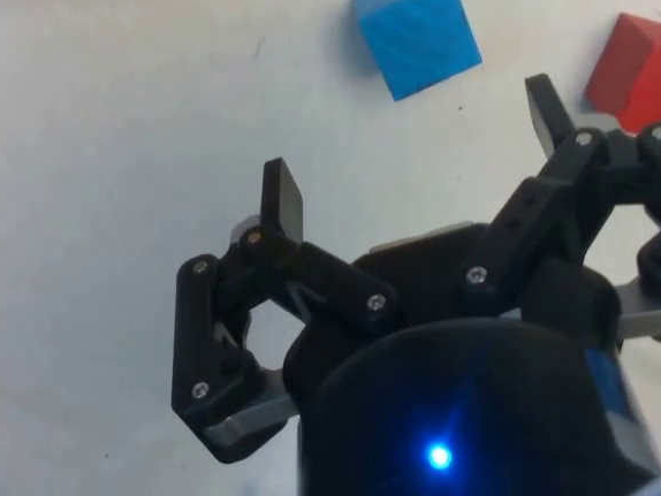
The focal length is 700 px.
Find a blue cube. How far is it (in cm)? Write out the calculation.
Pixel: (410, 15)
Endpoints: (370, 47), (462, 4)
Size in the image = sqrt((462 - 370)**2 + (47 - 4)**2) = 102 px
Actual size ~ 4.8 cm
Depth = focal length * actual size / size in the image = 700 * 4.8 / 102 = 32.9 cm
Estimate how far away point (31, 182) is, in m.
0.450
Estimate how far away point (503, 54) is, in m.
0.407
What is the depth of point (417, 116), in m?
0.428
